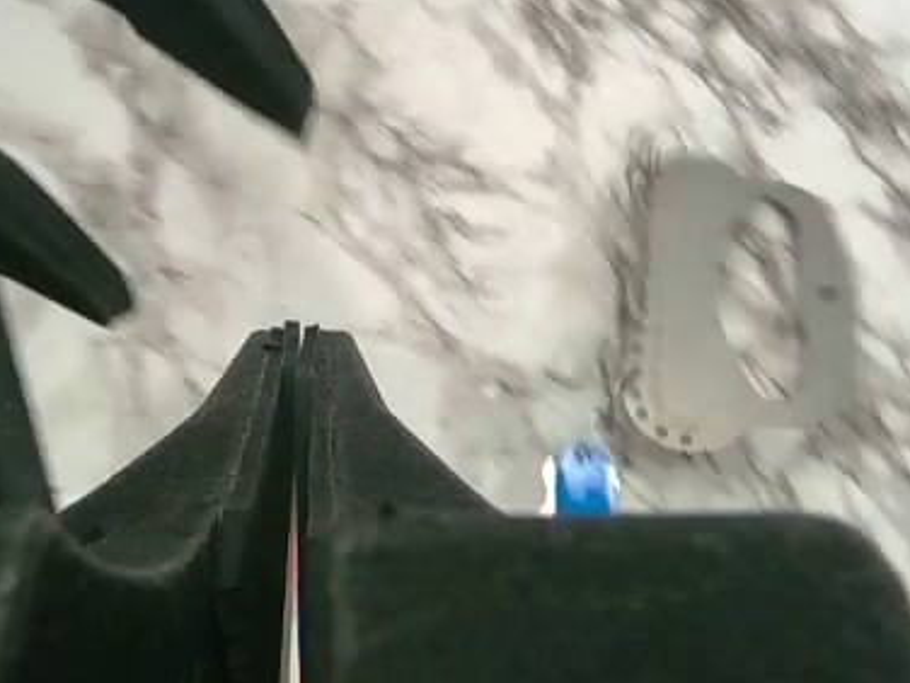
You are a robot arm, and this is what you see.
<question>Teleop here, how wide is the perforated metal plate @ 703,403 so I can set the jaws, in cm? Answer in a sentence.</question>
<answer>From the image, the width of the perforated metal plate @ 703,403 is estimated at 8.1 cm.</answer>
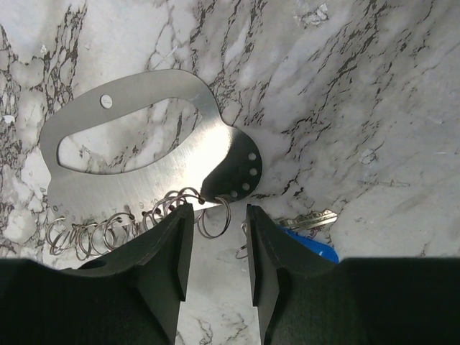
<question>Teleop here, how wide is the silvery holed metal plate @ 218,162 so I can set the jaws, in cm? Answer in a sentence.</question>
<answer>From the image, the width of the silvery holed metal plate @ 218,162 is estimated at 7.3 cm.</answer>
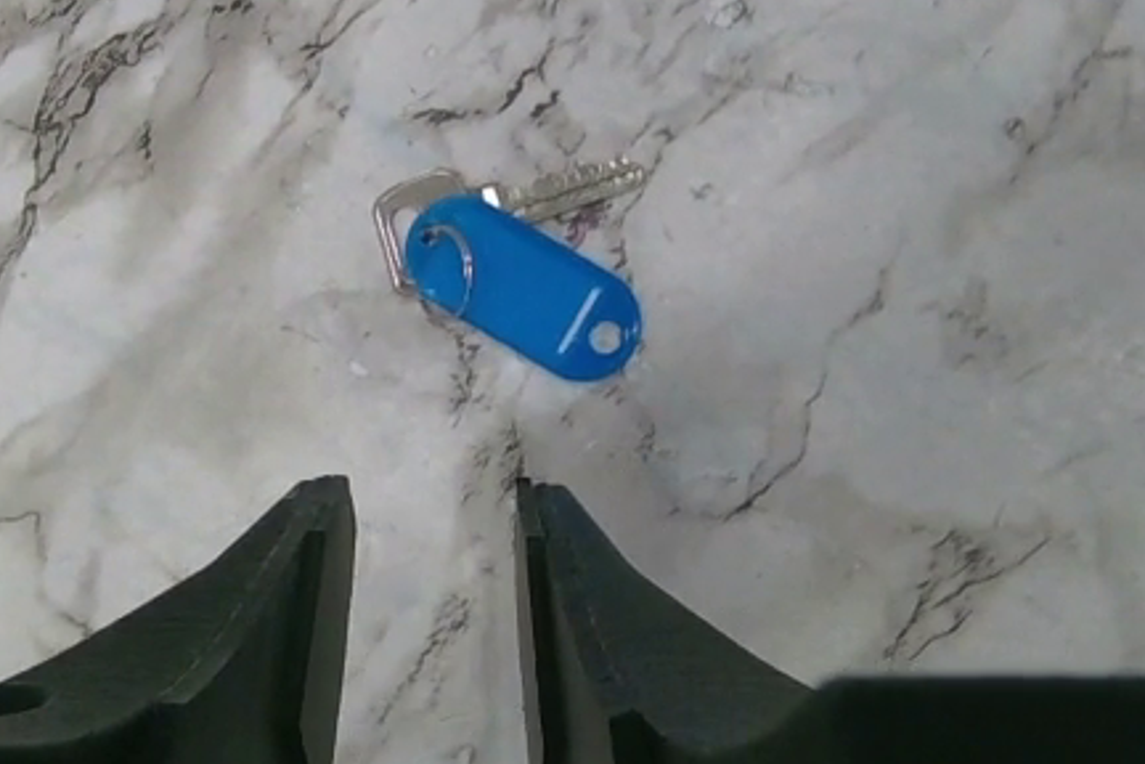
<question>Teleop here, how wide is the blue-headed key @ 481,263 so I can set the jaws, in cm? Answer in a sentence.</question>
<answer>From the image, the width of the blue-headed key @ 481,263 is estimated at 2.2 cm.</answer>
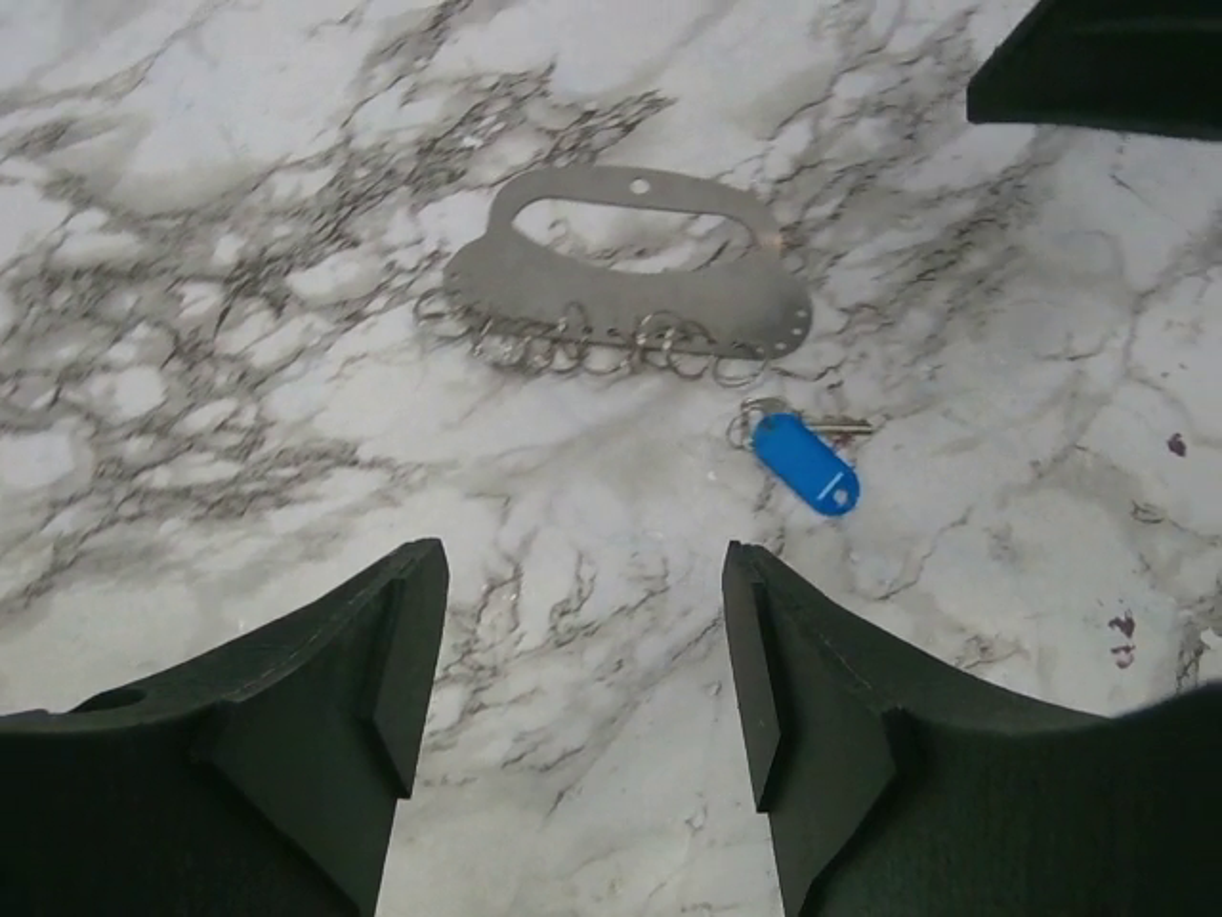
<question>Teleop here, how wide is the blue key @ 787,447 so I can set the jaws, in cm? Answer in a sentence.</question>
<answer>From the image, the width of the blue key @ 787,447 is estimated at 2.2 cm.</answer>
